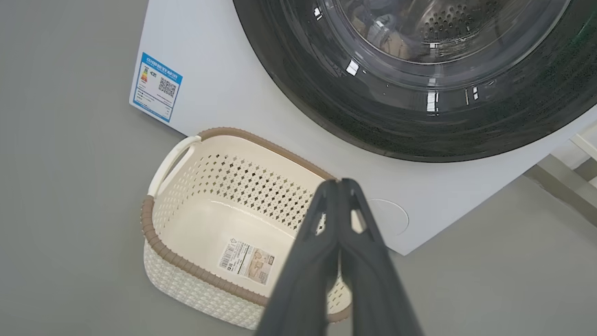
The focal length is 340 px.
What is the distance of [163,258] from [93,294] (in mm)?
150

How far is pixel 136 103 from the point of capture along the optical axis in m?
0.590

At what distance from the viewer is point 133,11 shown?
75.9 centimetres

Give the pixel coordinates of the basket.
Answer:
(170, 240)

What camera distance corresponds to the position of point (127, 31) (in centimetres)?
71.4

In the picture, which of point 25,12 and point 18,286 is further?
point 25,12

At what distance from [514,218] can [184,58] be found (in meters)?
1.062

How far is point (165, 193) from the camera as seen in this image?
0.428 m

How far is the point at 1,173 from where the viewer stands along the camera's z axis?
0.468 metres

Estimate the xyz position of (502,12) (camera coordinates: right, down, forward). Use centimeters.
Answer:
(24.4, -18.5, 35.1)

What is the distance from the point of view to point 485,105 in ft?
1.258

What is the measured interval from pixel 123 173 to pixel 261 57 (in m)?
0.284

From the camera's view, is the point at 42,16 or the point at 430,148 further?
the point at 42,16

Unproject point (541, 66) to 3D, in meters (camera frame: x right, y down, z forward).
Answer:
(0.277, -0.115, 0.335)

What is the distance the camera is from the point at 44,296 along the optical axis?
0.415 meters

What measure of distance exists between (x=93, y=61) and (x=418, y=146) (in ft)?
1.952

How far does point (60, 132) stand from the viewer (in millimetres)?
534

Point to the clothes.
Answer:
(391, 37)
